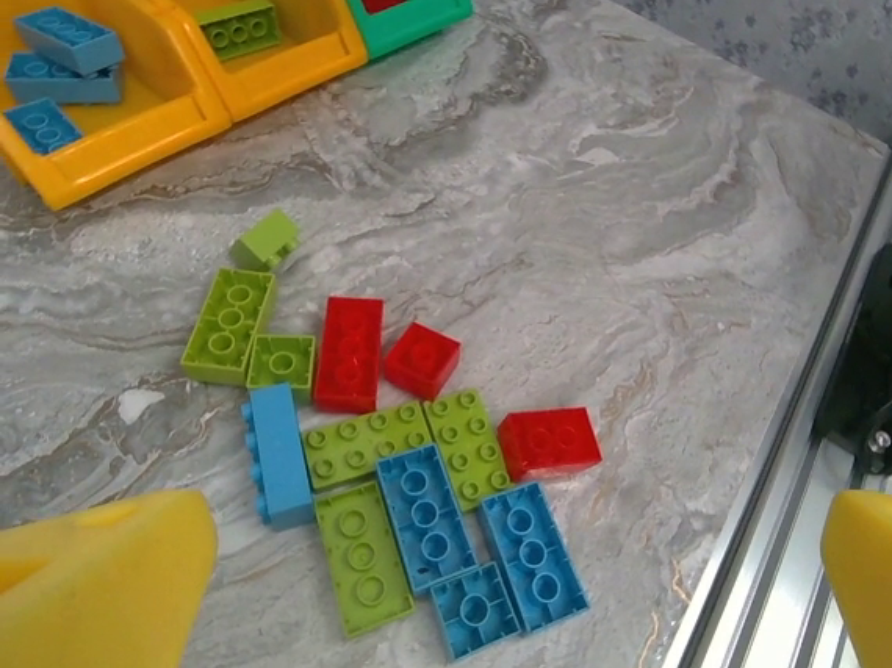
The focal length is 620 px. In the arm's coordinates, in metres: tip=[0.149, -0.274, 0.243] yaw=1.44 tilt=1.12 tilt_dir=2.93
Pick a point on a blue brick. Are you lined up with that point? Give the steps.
Blue brick: at (526, 545)
Going straight down, the gripper lands: below the image
Error right in the image ~ 0.040 m
Error up in the image ~ 0.057 m
Image right, in the arm's axes = (cos(yaw), sin(yaw)) = (cos(1.44), sin(1.44)) = (0.130, 0.991)
Image up, in the arm's axes = (-sin(yaw), cos(yaw)) = (-0.991, 0.130)
Move = error right * image right + error up * image up = 0.040 * (0.130, 0.991) + 0.057 * (-0.991, 0.130) = (-0.051, 0.047) m
New position = tip + move = (0.149, -0.274) + (-0.051, 0.047) = (0.098, -0.227) m
Length of the move = sqrt((-0.051)**2 + 0.047**2) = 0.069 m
Lined up (within 0.02 m)? 0.069 >= 0.02, so no
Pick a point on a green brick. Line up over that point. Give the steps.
Green brick: at (363, 556)
Going straight down, the gripper lands: below the image
Error right in the image ~ -0.036 m
Error up in the image ~ 0.051 m
Image right, in the arm's axes = (cos(yaw), sin(yaw)) = (cos(1.44), sin(1.44)) = (0.130, 0.991)
Image up, in the arm's axes = (-sin(yaw), cos(yaw)) = (-0.991, 0.130)
Move = error right * image right + error up * image up = -0.036 * (0.130, 0.991) + 0.051 * (-0.991, 0.130) = (-0.055, -0.029) m
New position = tip + move = (0.149, -0.274) + (-0.055, -0.029) = (0.094, -0.303) m
Length of the move = sqrt((-0.055)**2 + (-0.029)**2) = 0.062 m
Lined up to begin with (within 0.02 m)? 0.062 >= 0.02, so no
